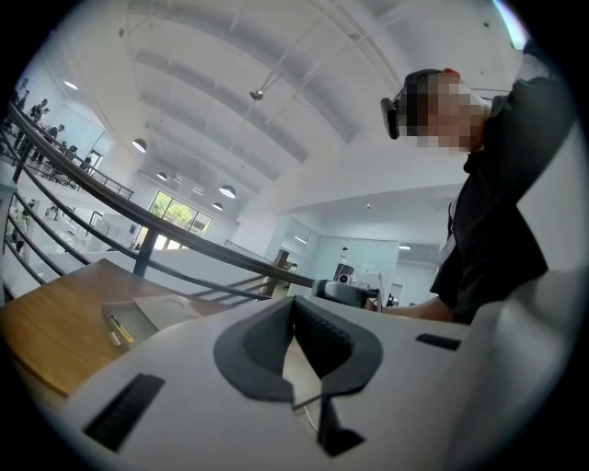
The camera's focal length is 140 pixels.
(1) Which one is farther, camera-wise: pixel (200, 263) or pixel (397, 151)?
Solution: pixel (200, 263)
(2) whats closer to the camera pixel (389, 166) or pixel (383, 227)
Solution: pixel (389, 166)
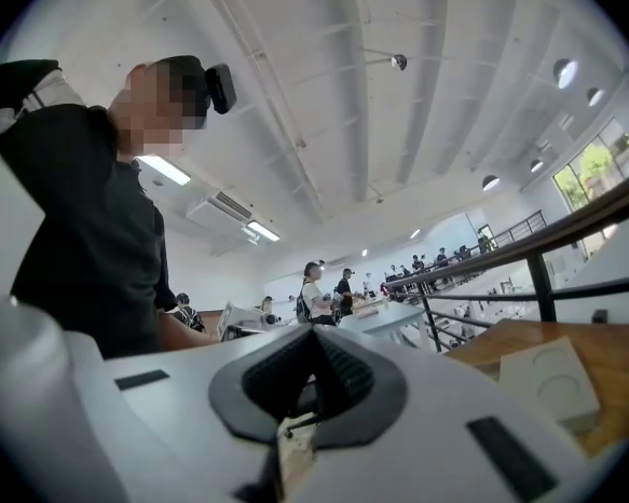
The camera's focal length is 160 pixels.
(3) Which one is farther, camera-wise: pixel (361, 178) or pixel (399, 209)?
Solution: pixel (399, 209)
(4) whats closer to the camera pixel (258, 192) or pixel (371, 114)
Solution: pixel (371, 114)
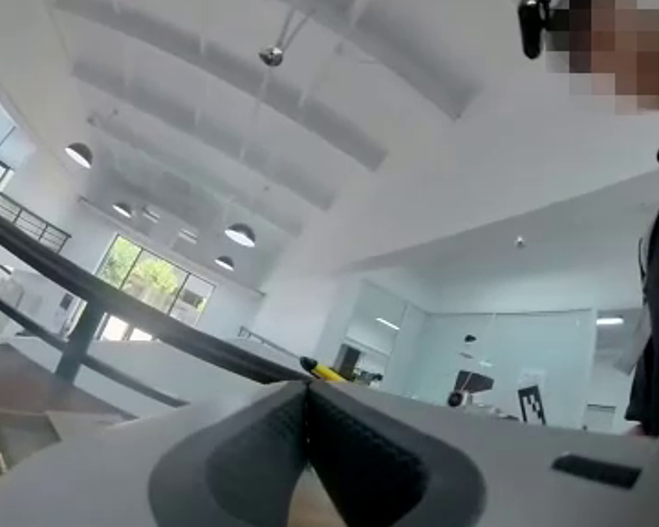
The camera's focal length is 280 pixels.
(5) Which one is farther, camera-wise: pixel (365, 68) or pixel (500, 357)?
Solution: pixel (500, 357)
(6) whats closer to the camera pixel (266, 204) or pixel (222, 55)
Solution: pixel (222, 55)
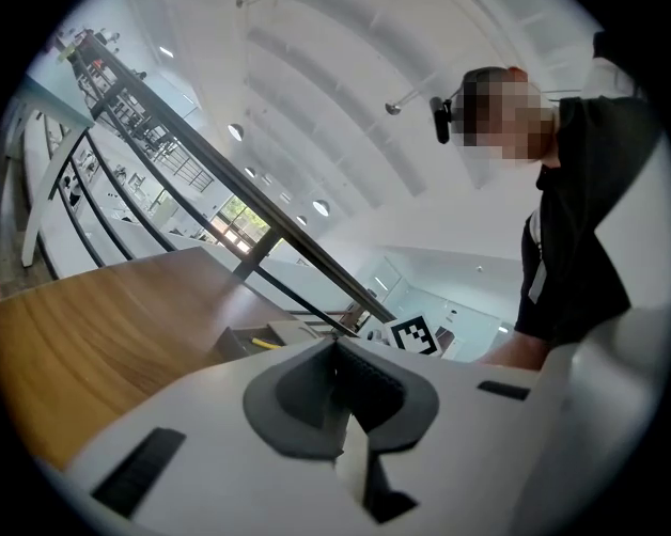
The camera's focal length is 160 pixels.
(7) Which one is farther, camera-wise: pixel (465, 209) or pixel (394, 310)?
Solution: pixel (394, 310)
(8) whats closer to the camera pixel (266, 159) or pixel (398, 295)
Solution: pixel (398, 295)
